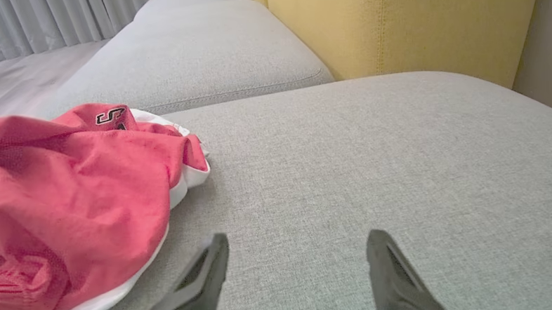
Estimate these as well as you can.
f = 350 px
**camera to the surface at x=465, y=57 distance pls**
About 61.5 cm

**camera to the surface at x=178, y=107 distance pls**
About 61.0 cm

**Please tell me the depth of the surface at x=15, y=130 as seen from the camera.**
About 22.5 cm

